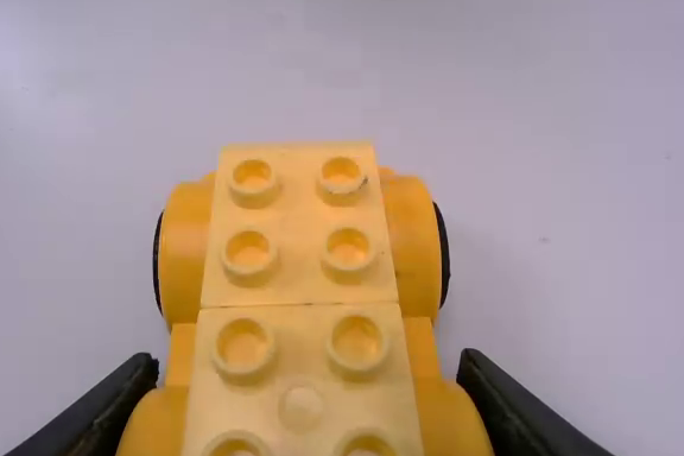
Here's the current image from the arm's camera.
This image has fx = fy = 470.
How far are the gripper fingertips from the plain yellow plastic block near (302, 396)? 0.031 m from the fingertips.
